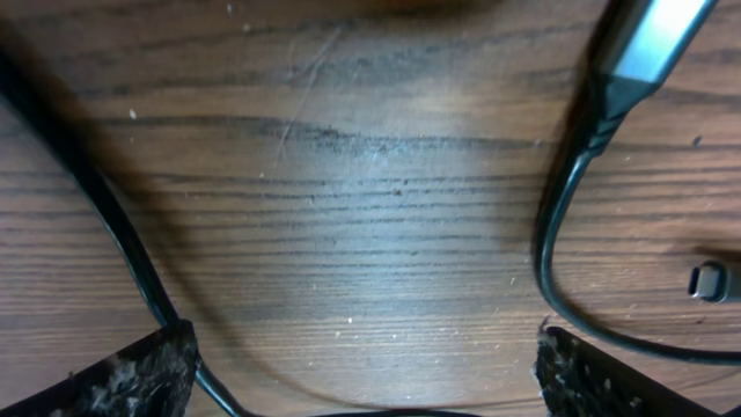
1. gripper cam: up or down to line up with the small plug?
up
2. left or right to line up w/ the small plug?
right
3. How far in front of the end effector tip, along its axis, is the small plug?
0.9 cm
